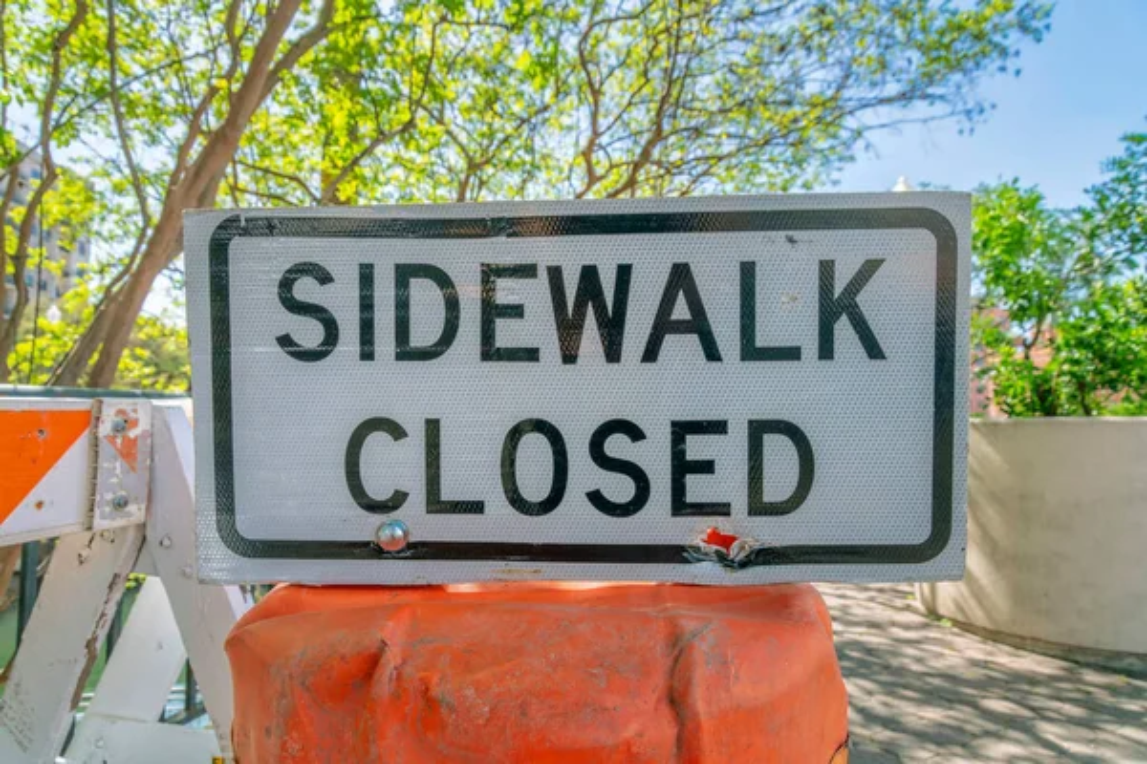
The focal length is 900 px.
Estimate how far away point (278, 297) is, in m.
0.728
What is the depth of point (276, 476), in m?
0.728
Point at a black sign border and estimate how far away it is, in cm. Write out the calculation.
Pixel: (587, 230)
Opposite edges: (215, 367), (954, 373)
Size in pixels = √((954 − 215)² + (373 − 367)²) = 739 px
Real size ≈ 58.5 cm
Depth = focal length × real size ÷ size in pixels = 900 × 58.5 ÷ 739 = 71.2 cm
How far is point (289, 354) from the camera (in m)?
0.727
